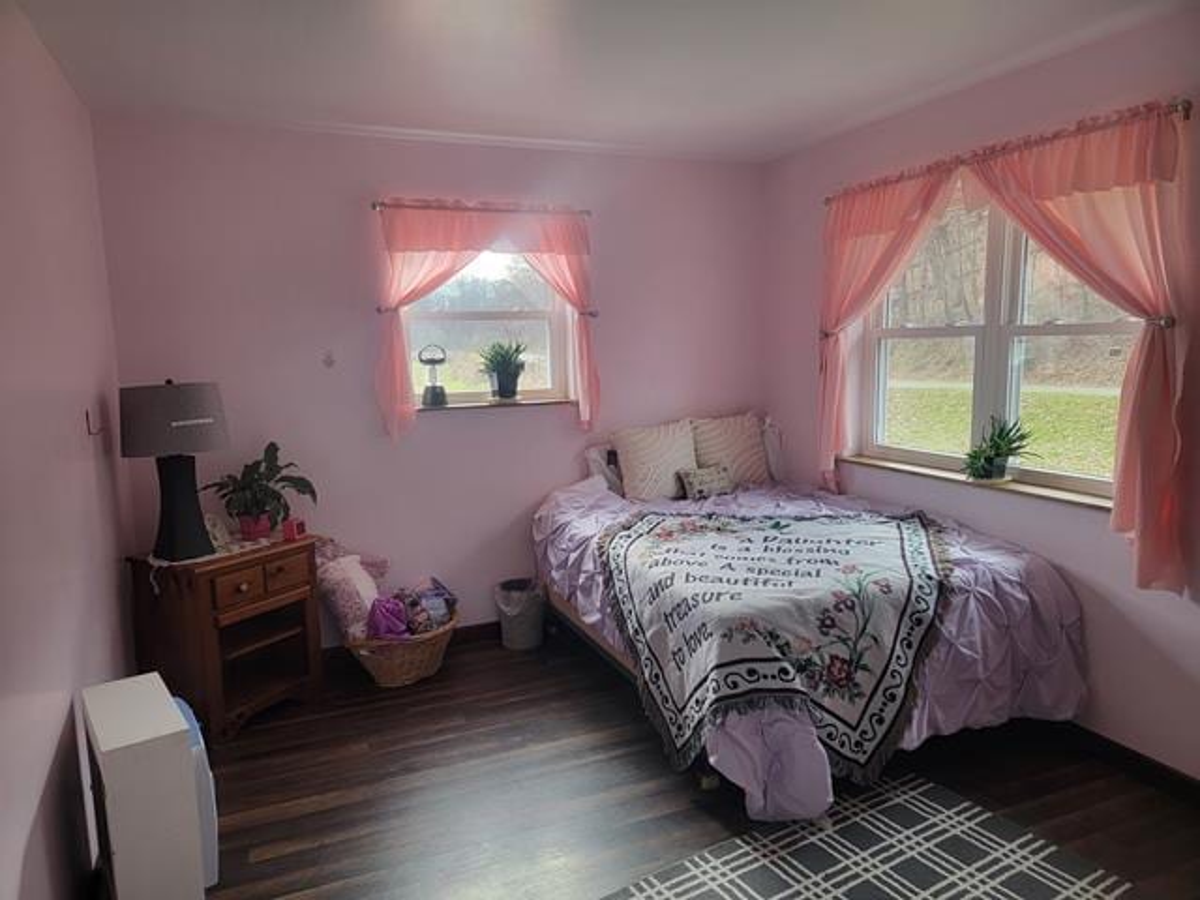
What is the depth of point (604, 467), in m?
3.869
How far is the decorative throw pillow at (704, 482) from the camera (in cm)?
381.8
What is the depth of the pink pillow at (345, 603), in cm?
320.3
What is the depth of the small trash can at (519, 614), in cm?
363.1
